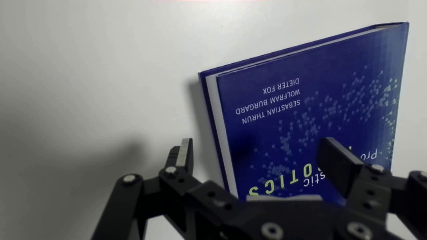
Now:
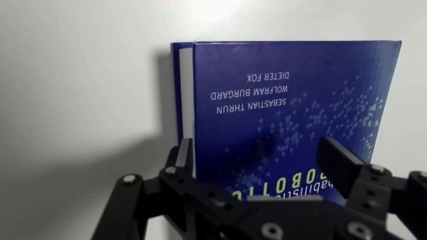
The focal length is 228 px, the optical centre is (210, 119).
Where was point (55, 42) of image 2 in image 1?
[118, 92]
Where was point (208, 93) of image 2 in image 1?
[234, 109]
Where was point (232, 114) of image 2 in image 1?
[255, 121]
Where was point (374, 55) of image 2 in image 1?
[380, 43]
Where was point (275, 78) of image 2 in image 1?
[286, 85]
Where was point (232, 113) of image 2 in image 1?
[255, 121]
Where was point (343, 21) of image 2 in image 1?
[347, 14]
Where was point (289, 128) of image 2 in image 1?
[306, 123]
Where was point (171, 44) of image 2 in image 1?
[198, 73]
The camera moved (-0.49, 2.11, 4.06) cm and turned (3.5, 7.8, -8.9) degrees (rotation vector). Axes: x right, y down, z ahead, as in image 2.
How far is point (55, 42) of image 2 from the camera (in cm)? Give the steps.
Same point in image 1: (118, 92)
Lens distortion: small
Without the rotation = (118, 92) rotated by (-3.5, -7.8, 8.9) degrees = (85, 87)
Disparity in y = 87 − 42 = 45 px
Pixels from centre = 87 − 119 = -32 px
Depth = (focal length × move down − pixels from centre × move ahead) ÷ disparity = (228 × 2.11 − (-32) × 4.06) ÷ 45 = (481.08 − (-129.92)) ÷ 45 = 611 ÷ 45 = 13.6 cm
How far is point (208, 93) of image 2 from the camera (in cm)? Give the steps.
Same point in image 1: (234, 109)
Lens distortion: small
Without the rotation = (234, 109) rotated by (-3.5, -7.8, 8.9) degrees = (203, 124)
Disparity in y = 124 − 93 = 31 px
Pixels from centre = 124 − 119 = 5 px
Depth = (focal length × move down − pixels from centre × move ahead) ÷ disparity = (228 × 2.11 − 5 × 4.06) ÷ 31 = (481.08 − 20.3) ÷ 31 = 460.78 ÷ 31 = 14.9 cm
